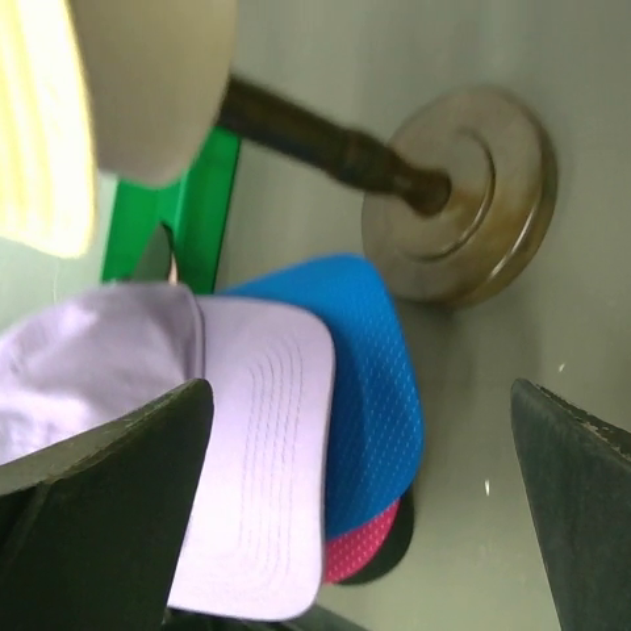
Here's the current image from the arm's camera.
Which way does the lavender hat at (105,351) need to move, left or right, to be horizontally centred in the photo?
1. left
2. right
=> 2. right
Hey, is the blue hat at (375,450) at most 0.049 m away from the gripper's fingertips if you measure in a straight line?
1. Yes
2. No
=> 2. No
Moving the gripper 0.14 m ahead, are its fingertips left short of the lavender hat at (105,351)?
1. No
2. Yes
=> 1. No
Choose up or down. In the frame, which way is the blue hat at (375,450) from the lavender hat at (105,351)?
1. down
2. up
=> 1. down
